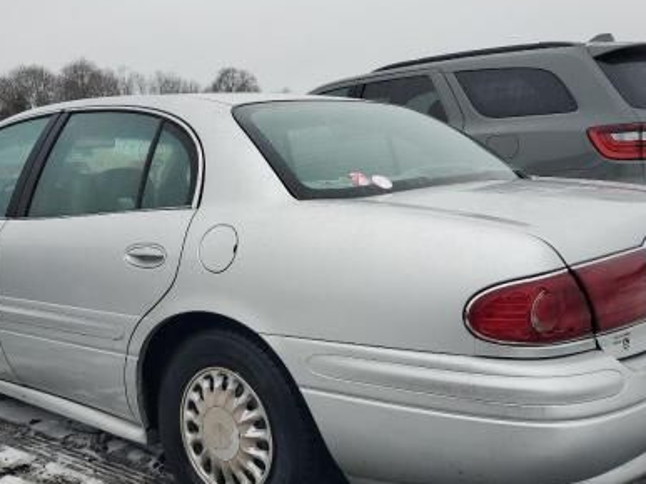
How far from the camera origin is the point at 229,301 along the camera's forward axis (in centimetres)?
244

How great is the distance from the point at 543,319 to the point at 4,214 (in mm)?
2360

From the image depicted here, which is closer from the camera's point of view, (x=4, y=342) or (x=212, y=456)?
(x=212, y=456)

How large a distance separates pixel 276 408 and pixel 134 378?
2.16ft

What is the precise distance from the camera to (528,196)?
2615 millimetres

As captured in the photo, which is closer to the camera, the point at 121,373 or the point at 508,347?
the point at 508,347

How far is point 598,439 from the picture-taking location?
2.05 m

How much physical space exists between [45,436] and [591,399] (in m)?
2.46

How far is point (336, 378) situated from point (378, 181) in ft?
2.47

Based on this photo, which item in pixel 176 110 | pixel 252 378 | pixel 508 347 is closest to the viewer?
pixel 508 347

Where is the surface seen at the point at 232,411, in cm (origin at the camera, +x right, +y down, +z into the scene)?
(-29, 54, 253)

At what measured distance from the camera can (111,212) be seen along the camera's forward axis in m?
2.94

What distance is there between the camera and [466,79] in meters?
6.08

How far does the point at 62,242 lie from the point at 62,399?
0.66m

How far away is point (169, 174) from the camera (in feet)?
9.32

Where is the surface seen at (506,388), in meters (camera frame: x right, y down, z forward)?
(0.45, 0.36, 2.01)

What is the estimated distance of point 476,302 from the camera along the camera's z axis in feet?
6.72

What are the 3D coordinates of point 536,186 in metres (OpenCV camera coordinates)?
(0.74, -0.19, 2.89)

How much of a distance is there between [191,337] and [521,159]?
143 inches

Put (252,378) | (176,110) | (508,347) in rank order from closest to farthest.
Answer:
(508,347), (252,378), (176,110)

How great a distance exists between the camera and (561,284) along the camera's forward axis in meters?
2.08

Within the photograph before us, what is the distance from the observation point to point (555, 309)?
206 centimetres

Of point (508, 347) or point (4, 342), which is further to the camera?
point (4, 342)
